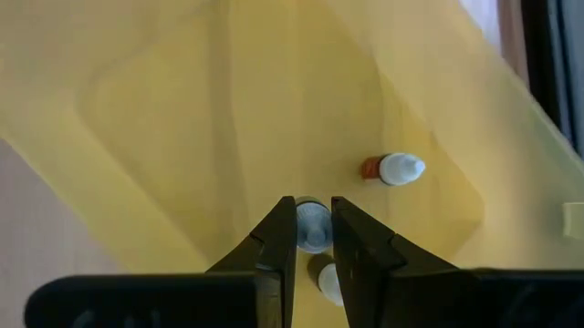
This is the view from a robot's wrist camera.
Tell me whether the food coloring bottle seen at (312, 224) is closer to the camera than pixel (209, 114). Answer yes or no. yes
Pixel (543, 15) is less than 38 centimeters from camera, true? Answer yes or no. yes
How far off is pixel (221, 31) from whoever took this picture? 18.5 centimeters
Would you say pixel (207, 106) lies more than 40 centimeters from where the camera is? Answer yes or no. no
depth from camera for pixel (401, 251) 6.6 centimeters
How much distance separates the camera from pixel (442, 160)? 21.0 centimeters
